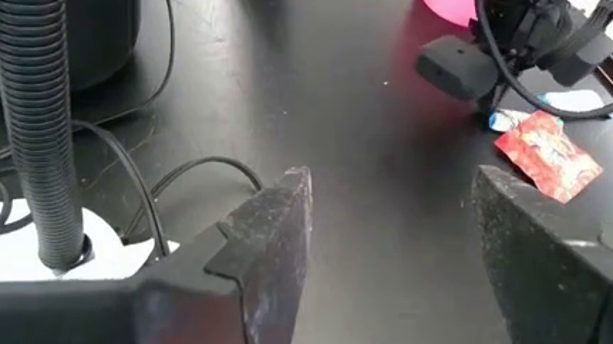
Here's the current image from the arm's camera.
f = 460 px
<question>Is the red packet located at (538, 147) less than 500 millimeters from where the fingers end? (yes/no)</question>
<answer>Yes.</answer>
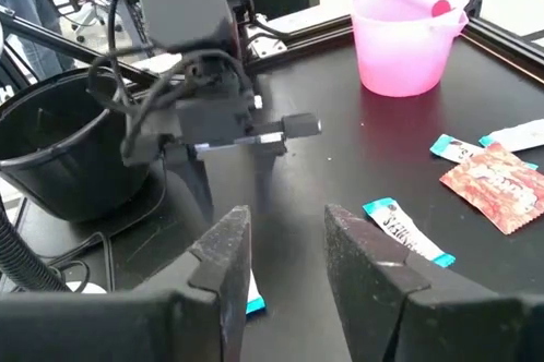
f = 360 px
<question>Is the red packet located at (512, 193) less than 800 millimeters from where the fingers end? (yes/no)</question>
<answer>Yes.</answer>
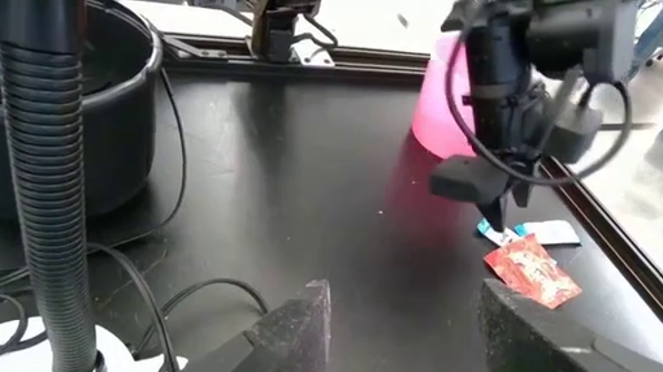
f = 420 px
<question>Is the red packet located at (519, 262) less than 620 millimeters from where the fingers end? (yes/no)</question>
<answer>Yes.</answer>
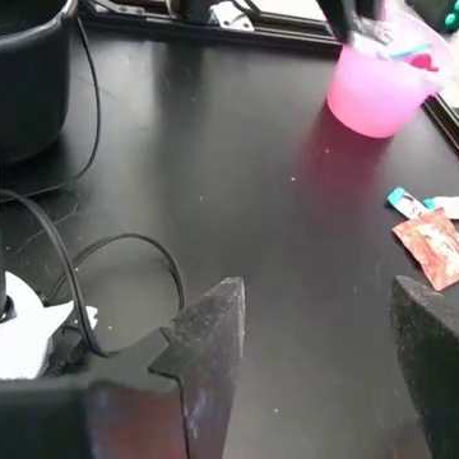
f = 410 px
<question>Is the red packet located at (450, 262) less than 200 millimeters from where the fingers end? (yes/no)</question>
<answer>No.</answer>
